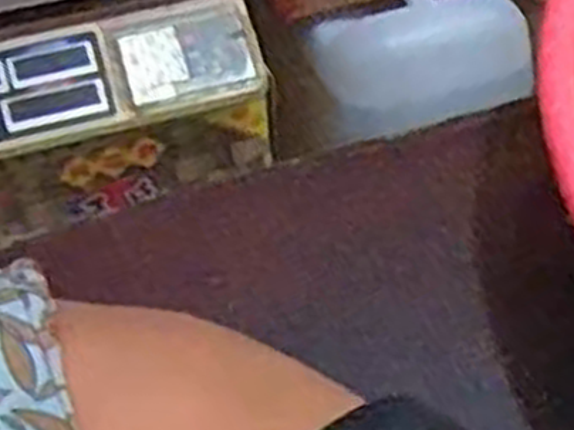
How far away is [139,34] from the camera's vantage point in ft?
3.157

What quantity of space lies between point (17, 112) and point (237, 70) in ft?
0.617

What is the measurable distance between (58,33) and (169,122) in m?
0.119

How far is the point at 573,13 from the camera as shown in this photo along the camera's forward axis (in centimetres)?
40.7

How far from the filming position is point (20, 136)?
3.049 ft

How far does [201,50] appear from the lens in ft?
3.206

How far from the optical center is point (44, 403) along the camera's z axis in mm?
269

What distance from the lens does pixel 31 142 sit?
93.7cm

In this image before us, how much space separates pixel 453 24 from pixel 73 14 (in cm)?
35.4

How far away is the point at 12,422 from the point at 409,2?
0.862 meters

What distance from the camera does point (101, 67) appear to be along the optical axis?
0.941m

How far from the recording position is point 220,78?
95.9 cm

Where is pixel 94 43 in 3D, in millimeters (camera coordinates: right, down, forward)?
(-162, -144, 944)

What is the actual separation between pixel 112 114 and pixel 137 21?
88 millimetres

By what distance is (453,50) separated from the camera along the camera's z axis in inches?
41.22

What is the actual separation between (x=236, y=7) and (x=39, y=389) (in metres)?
0.760

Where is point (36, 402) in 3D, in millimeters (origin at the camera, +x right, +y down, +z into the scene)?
(-60, 45, 269)

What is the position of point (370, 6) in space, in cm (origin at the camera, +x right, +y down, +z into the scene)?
(8.0, -20.1, 107.3)
